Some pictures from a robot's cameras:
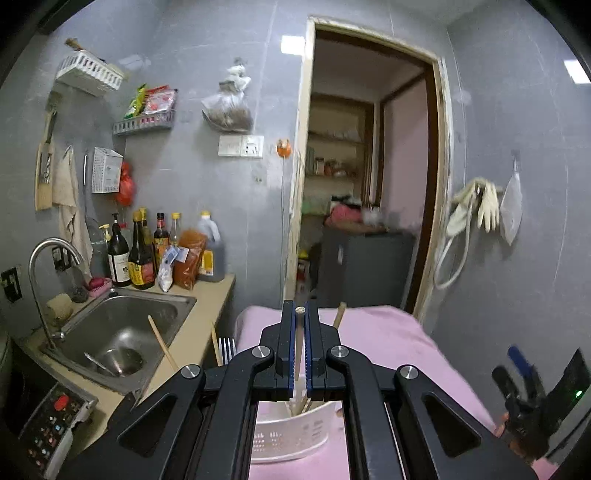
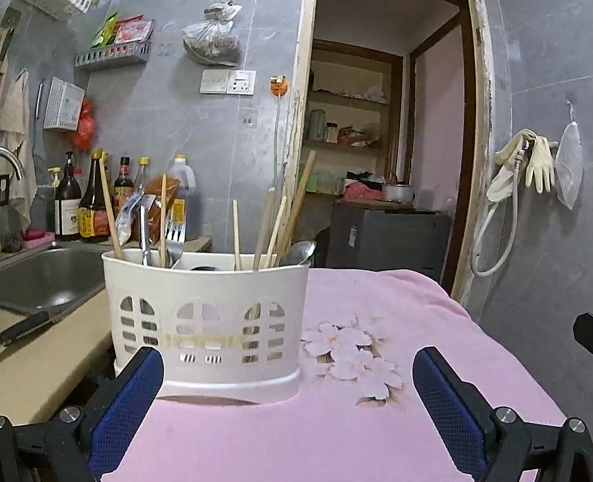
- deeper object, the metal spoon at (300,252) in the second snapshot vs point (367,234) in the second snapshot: Point (367,234) in the second snapshot
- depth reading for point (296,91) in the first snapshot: 74 centimeters
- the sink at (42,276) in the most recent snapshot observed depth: 57 centimeters
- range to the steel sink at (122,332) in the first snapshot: 56 centimeters
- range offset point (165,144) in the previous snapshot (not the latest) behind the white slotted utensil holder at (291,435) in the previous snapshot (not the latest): 53 centimeters
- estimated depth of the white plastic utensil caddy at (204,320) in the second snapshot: 22 centimeters
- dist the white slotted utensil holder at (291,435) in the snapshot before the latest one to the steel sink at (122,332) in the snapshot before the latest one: 69 centimeters
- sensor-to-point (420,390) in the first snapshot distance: 5 centimeters
